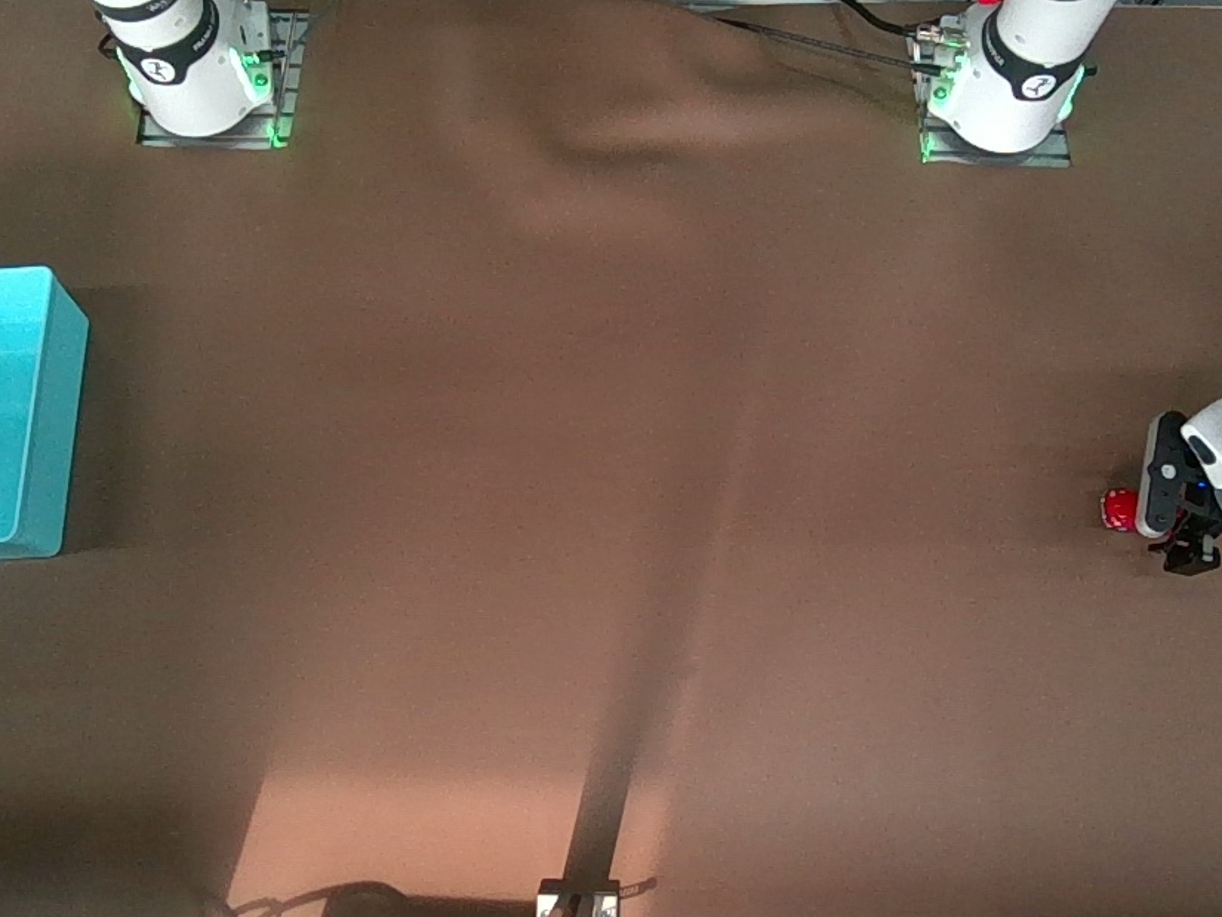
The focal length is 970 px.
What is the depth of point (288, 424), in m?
1.129
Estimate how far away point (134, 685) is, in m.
1.031
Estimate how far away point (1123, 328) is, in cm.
116.6
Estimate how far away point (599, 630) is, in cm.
105.0
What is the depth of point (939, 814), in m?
0.993
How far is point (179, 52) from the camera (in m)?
1.140
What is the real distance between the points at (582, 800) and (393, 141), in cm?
85.1
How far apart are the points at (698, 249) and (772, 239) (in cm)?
9.4
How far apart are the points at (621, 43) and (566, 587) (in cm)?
73.0
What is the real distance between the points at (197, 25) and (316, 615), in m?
0.702
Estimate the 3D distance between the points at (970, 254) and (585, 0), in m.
0.614
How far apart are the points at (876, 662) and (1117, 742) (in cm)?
26.2
